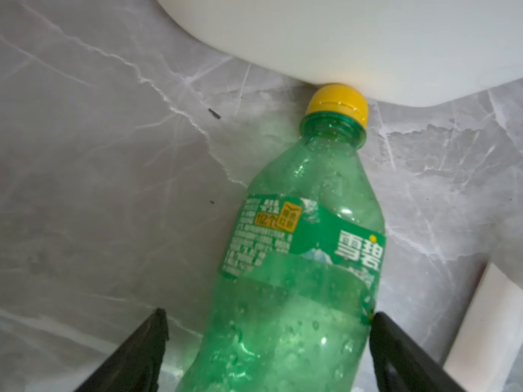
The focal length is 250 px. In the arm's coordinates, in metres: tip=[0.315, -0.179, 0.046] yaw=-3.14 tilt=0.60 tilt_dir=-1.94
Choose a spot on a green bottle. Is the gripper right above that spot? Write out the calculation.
Green bottle: pixel (298, 275)
Where the gripper would land: (265, 332)
Offset right in the picture ≈ 0.005 m
Offset up in the picture ≈ 0.023 m
Picture right, in the arm's axes = (cos(yaw), sin(yaw)) = (cos(-3.14), sin(-3.14)) = (-1.000, -0.002)
Picture up, in the arm's axes = (-sin(yaw), cos(yaw)) = (0.002, -1.000)
Move = offset right × picture right + offset up × picture up = 0.005 × (-1.000, -0.002) + 0.023 × (0.002, -1.000) = (-0.005, -0.023) m
Goal = tip + move = (0.315, -0.179) + (-0.005, -0.023) = (0.310, -0.202) m
Length of the move = √((-0.005)² + (-0.023)²) = 0.024 m
Lined up (within 0.02 m)? 0.024 ≥ 0.02, so no
